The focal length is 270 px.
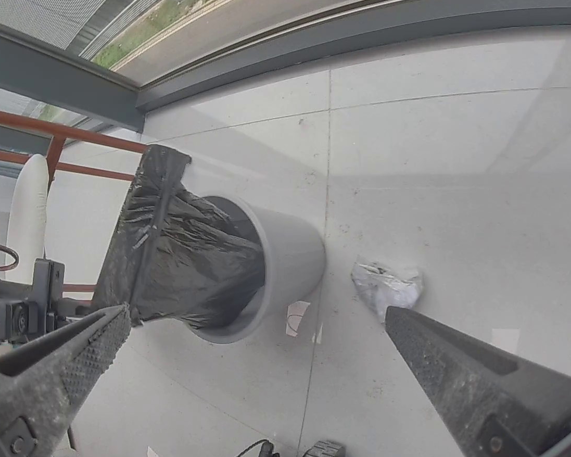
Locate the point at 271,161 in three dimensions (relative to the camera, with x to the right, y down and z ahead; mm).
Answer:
(-33, -159, 631)

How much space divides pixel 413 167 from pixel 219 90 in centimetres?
59.0

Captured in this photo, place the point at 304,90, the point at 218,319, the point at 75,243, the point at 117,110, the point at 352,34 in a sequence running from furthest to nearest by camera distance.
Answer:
1. the point at 75,243
2. the point at 117,110
3. the point at 304,90
4. the point at 352,34
5. the point at 218,319

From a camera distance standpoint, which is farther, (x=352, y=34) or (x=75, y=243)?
(x=75, y=243)

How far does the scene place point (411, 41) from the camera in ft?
1.512

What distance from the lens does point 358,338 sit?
20.53 inches

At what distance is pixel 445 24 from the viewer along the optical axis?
15.52 inches

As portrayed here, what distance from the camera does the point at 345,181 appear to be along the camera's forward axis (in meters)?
0.542

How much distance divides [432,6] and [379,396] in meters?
0.767

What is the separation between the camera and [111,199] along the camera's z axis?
104.6 centimetres

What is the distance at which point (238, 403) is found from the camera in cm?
66.3

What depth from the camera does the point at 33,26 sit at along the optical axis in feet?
1.455

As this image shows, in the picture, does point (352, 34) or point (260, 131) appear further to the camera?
point (260, 131)

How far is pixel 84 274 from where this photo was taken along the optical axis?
119.4 centimetres

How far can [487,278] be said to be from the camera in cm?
41.0

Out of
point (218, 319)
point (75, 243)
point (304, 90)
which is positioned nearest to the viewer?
point (218, 319)

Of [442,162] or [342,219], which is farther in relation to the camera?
[342,219]

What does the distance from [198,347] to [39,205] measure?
0.558 meters

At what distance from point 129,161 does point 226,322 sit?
0.897 meters

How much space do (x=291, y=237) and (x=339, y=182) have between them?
0.642 ft

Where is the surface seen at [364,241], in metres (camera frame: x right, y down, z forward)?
(0.153, 0.027, 0.521)

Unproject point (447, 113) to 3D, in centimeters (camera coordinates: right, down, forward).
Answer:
(30.9, -20.2, 43.9)

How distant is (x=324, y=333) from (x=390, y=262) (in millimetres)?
200
